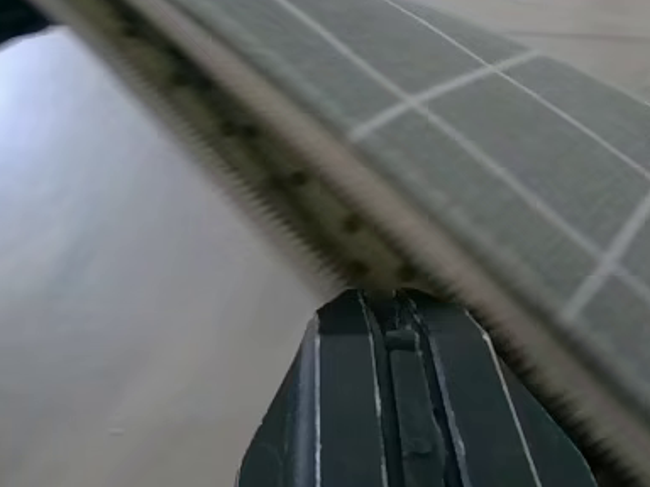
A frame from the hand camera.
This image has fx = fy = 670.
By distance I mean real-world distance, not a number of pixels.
the spot at <534, 208> to the spot at <415, 73> dist	2.9 cm.
range to the spot at <87, 7>	11.4 cm.
Distance (the spot at <381, 31>, the spot at <237, 92>)	3.3 cm.
the spot at <415, 73> observed depth	10.6 cm.
the spot at <39, 332> camera range	23.5 cm.
distant one of the spot at <534, 208>, the spot at <381, 31>	The spot at <381, 31>.
